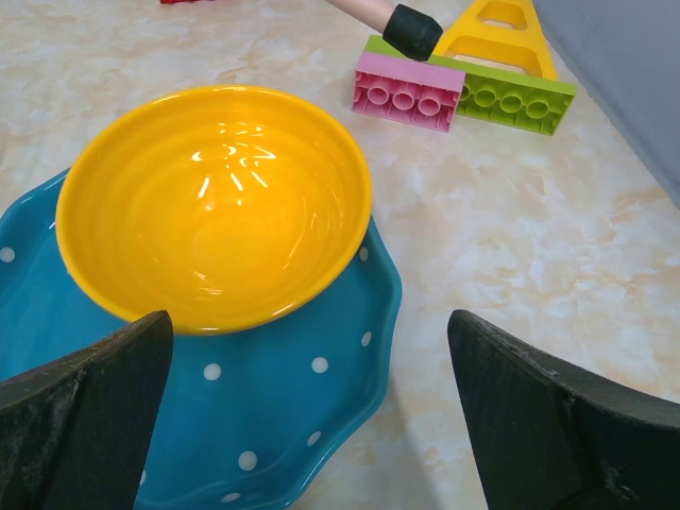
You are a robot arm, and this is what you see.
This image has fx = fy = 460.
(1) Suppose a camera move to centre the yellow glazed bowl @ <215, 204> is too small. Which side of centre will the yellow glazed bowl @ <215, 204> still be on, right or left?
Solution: Left
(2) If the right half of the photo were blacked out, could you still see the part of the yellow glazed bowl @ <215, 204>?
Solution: Yes
